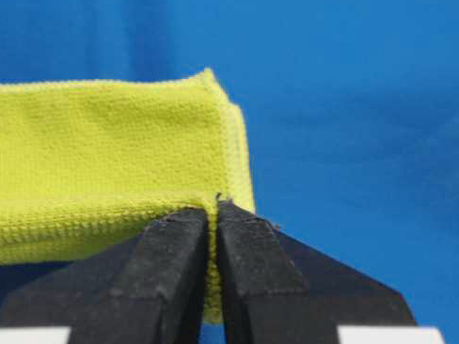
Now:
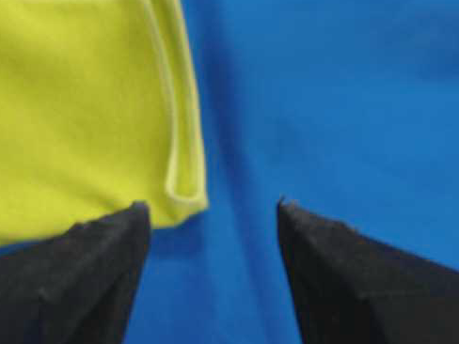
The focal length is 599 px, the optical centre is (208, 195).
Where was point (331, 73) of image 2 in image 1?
[315, 178]
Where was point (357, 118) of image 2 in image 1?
[357, 252]
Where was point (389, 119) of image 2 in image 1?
[407, 254]
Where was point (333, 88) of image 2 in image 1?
[318, 203]
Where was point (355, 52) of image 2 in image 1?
[352, 143]
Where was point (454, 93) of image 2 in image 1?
out of view
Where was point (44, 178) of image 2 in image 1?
out of view
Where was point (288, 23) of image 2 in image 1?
[248, 96]
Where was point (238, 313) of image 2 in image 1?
out of view
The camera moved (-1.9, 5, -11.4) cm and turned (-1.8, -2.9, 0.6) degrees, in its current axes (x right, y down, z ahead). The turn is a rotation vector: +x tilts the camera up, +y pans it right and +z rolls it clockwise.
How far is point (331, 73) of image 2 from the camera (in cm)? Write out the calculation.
In image 1: (315, 178)
Lens distortion: small
Corrected for the turn = (315, 178) rotated by (1.8, 2.9, -0.6) degrees = (346, 158)
Shift in y = 158 - 73 = 85 px
Pixels from centre = 158 - 195 = -37 px
Depth = (focal length * move down - pixels from centre * move ahead) / shift = (599 * 5 - (-37) * (-11.4)) / 85 = (2995 - 421.8) / 85 = 2573.2 / 85 = 30.3 cm
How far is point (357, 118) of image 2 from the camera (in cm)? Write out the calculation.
In image 1: (357, 252)
Lens distortion: small
Corrected for the turn = (357, 252) rotated by (1.8, 2.9, -0.6) degrees = (390, 232)
Shift in y = 232 - 118 = 114 px
Pixels from centre = 232 - 195 = 37 px
Depth = (focal length * move down - pixels from centre * move ahead) / shift = (599 * 5 - 37 * (-11.4)) / 114 = (2995 - (-421.8)) / 114 = 3416.8 / 114 = 30.0 cm
